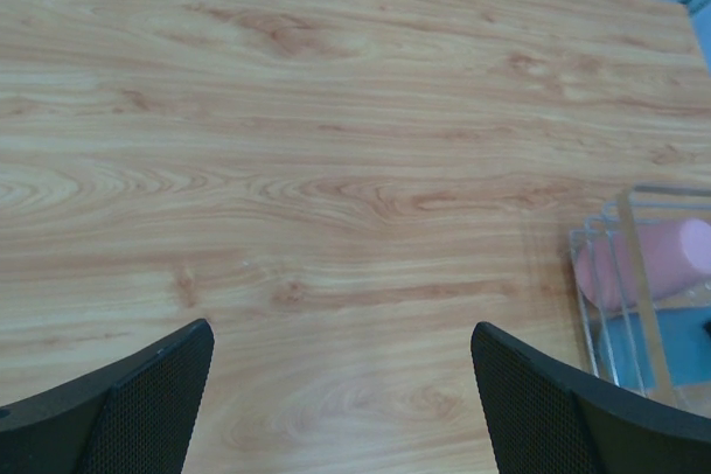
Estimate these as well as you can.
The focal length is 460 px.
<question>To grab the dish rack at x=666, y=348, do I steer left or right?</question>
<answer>right</answer>
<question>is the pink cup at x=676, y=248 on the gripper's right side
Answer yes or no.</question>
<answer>yes</answer>
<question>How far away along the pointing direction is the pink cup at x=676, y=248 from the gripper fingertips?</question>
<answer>roughly 18.4 cm</answer>
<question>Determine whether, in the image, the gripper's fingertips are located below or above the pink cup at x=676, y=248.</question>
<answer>below</answer>
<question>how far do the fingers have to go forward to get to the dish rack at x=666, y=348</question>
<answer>roughly 12.5 cm</answer>
